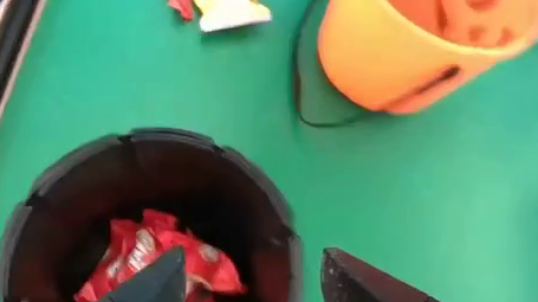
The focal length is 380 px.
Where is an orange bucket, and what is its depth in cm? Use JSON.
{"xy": [425, 37], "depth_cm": 29.9}
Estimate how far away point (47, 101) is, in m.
0.390
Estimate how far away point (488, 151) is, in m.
0.435
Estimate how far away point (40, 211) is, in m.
0.240
